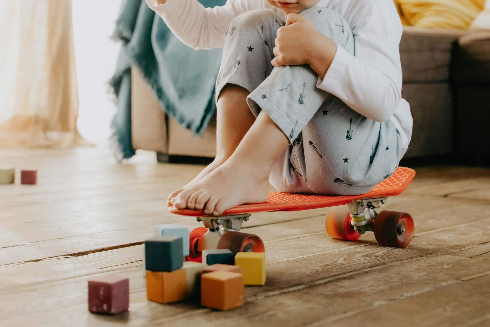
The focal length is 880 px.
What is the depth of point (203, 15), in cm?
164.6
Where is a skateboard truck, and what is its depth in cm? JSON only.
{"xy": [224, 222], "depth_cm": 141.4}
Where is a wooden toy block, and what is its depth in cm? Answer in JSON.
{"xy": [222, 290], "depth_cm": 119.8}
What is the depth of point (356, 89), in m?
1.396
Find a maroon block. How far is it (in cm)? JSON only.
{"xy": [109, 294], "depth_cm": 118.4}
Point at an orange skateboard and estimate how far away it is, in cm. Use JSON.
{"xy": [335, 217], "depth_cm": 163.1}
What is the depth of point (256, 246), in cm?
140.8
